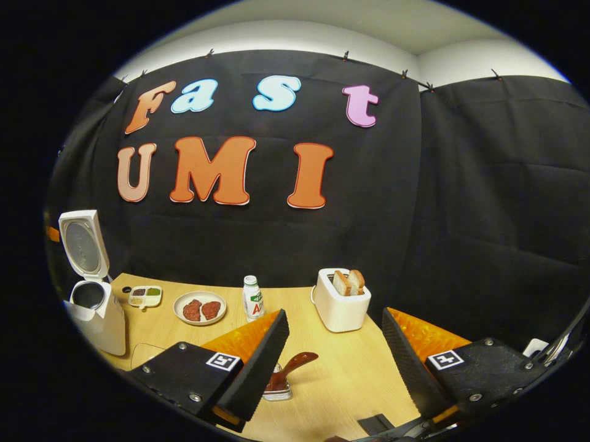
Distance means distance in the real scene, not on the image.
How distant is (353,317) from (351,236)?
0.476 metres

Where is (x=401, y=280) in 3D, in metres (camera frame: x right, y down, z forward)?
(0.524, 0.346, 0.858)

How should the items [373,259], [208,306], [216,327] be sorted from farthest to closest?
1. [373,259]
2. [208,306]
3. [216,327]

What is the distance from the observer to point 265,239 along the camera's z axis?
82.3 cm

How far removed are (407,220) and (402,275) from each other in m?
0.324

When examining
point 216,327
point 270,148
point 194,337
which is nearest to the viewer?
point 194,337

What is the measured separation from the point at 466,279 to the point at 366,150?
0.774m

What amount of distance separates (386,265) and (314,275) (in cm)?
36.8

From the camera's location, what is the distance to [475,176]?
0.558 m

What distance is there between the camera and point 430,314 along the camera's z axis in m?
0.627

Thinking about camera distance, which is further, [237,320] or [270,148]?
[270,148]

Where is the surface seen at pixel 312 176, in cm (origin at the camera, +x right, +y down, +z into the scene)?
(6.7, -20.6, 78.9)

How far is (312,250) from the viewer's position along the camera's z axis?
0.862 m

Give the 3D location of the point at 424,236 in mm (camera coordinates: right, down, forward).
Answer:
(603, 84, 787)

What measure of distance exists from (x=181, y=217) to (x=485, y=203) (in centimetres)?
126.5

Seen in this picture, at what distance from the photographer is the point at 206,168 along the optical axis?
2.378ft

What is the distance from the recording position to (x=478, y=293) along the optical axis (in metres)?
0.451

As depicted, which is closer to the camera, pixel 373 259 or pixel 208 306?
pixel 208 306

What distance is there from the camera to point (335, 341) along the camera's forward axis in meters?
0.458

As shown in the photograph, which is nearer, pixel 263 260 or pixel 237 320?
pixel 237 320

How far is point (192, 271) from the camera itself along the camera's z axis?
83.1cm

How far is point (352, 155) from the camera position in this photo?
2.631 feet

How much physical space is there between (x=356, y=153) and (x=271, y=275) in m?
0.731
